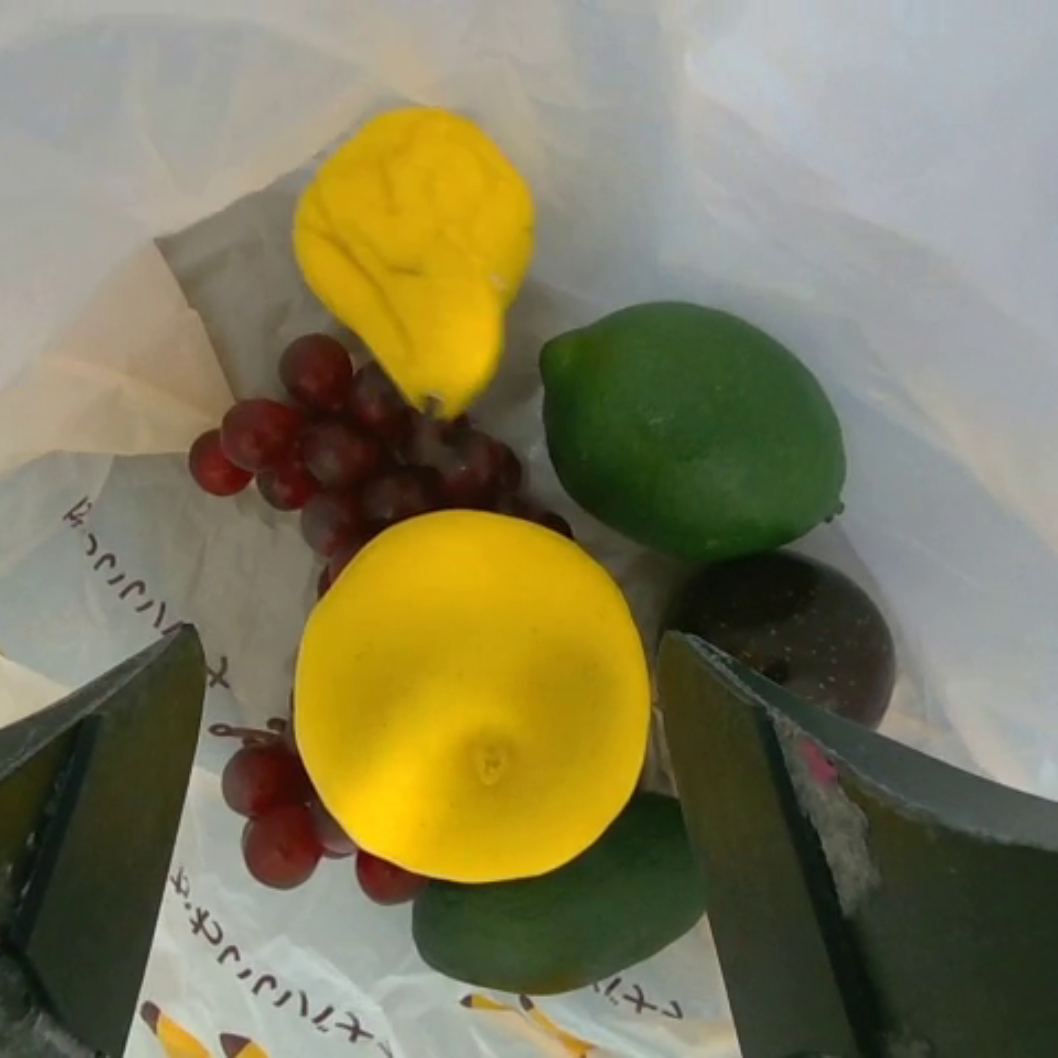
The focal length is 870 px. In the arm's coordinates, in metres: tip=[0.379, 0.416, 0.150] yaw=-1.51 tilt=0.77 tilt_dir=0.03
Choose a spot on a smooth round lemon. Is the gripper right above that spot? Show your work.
Smooth round lemon: pixel (472, 695)
Spot straight below the gripper: (429, 640)
Offset right in the image ~ 0.007 m
Offset up in the image ~ -0.009 m
Image right, in the arm's axes = (cos(yaw), sin(yaw)) = (cos(-1.51), sin(-1.51)) = (0.061, -0.998)
Image up, in the arm's axes = (-sin(yaw), cos(yaw)) = (0.998, 0.061)
Move = offset right * image right + offset up * image up = 0.007 * (0.061, -0.998) + (-0.009) * (0.998, 0.061) = (-0.009, -0.008) m
New position = tip + move = (0.379, 0.416) + (-0.009, -0.008) = (0.370, 0.408) m
Length of the move = sqrt((-0.009)**2 + (-0.008)**2) = 0.012 m
Lined up (within 0.02 m)? 0.012 < 0.02, so yes
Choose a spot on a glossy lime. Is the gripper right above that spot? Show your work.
Glossy lime: pixel (693, 426)
Spot straight below the gripper: (429, 640)
Offset right in the image ~ 0.068 m
Offset up in the image ~ 0.041 m
Image right, in the arm's axes = (cos(yaw), sin(yaw)) = (cos(-1.51), sin(-1.51)) = (0.061, -0.998)
Image up, in the arm's axes = (-sin(yaw), cos(yaw)) = (0.998, 0.061)
Move = offset right * image right + offset up * image up = 0.068 * (0.061, -0.998) + 0.041 * (0.998, 0.061) = (0.045, -0.065) m
New position = tip + move = (0.379, 0.416) + (0.045, -0.065) = (0.424, 0.351) m
Length of the move = sqrt(0.045**2 + (-0.065)**2) = 0.079 m
Lined up (within 0.02 m)? 0.079 >= 0.02, so no
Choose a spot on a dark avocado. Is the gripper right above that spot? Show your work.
Dark avocado: pixel (794, 629)
Spot straight below the gripper: (429, 640)
Offset right in the image ~ 0.096 m
Offset up in the image ~ -0.012 m
Image right, in the arm's axes = (cos(yaw), sin(yaw)) = (cos(-1.51), sin(-1.51)) = (0.061, -0.998)
Image up, in the arm's axes = (-sin(yaw), cos(yaw)) = (0.998, 0.061)
Move = offset right * image right + offset up * image up = 0.096 * (0.061, -0.998) + (-0.012) * (0.998, 0.061) = (-0.006, -0.097) m
New position = tip + move = (0.379, 0.416) + (-0.006, -0.097) = (0.373, 0.319) m
Length of the move = sqrt((-0.006)**2 + (-0.097)**2) = 0.097 m
Lined up (within 0.02 m)? 0.097 >= 0.02, so no
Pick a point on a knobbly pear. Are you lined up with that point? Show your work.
Knobbly pear: pixel (413, 232)
Spot straight below the gripper: (429, 640)
Offset right in the image ~ -0.003 m
Offset up in the image ~ 0.086 m
Image right, in the arm's axes = (cos(yaw), sin(yaw)) = (cos(-1.51), sin(-1.51)) = (0.061, -0.998)
Image up, in the arm's axes = (-sin(yaw), cos(yaw)) = (0.998, 0.061)
Move = offset right * image right + offset up * image up = -0.003 * (0.061, -0.998) + 0.086 * (0.998, 0.061) = (0.086, 0.008) m
New position = tip + move = (0.379, 0.416) + (0.086, 0.008) = (0.465, 0.424) m
Length of the move = sqrt(0.086**2 + 0.008**2) = 0.086 m
Lined up (within 0.02 m)? 0.086 >= 0.02, so no
